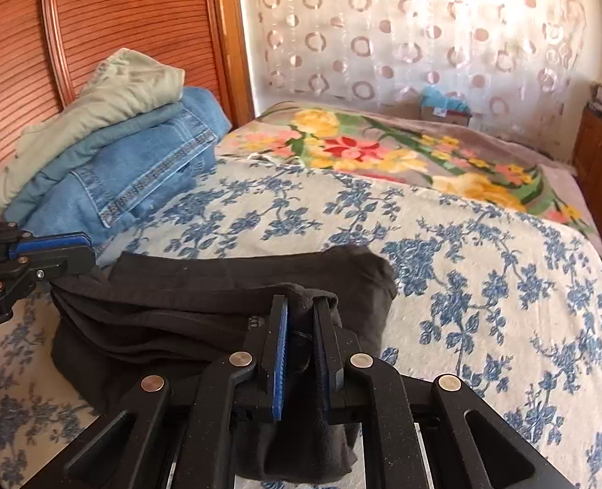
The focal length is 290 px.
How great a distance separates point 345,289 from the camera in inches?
6.61

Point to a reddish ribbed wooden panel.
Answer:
(120, 6)

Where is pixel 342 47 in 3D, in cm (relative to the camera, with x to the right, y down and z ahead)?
(28.4, -130.5, 156.7)

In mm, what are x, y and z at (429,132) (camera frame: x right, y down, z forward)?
(524, -451, 1023)

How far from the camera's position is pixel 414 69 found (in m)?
1.481

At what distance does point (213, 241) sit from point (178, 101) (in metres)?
0.151

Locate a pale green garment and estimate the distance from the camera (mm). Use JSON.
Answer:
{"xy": [120, 94], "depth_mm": 190}

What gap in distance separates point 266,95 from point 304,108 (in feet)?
3.500

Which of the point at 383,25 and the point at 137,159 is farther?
the point at 383,25

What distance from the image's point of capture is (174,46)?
79.7cm

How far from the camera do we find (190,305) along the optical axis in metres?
0.145

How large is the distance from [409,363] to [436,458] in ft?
0.370

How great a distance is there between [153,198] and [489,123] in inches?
76.72

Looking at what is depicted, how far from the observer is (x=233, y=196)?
0.306 m

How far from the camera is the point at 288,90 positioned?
1.959 m

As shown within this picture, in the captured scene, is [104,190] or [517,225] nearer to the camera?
[104,190]

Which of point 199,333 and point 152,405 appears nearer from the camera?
point 152,405

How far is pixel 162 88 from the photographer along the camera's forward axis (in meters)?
0.213

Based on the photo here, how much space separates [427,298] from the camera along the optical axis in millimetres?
192
